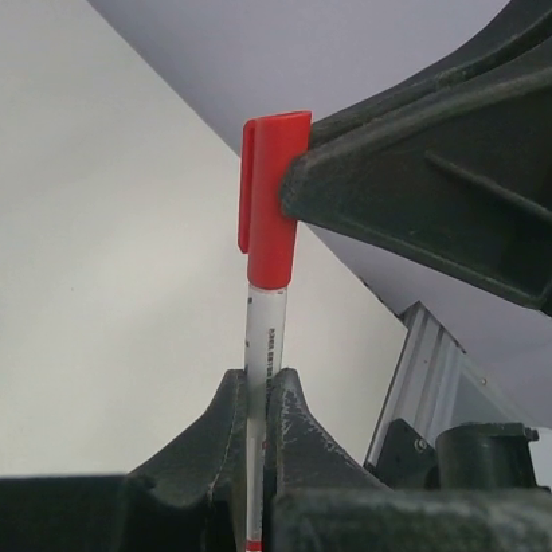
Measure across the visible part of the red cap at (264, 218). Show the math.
True size ≈ 3.9 cm
Edge pixels: (256, 286), (278, 115)
Size in the image = sqrt((278 - 256)^2 + (286 - 115)^2) = 172 px
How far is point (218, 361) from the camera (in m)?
0.45
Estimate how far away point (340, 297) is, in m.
0.61
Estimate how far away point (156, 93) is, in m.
0.58
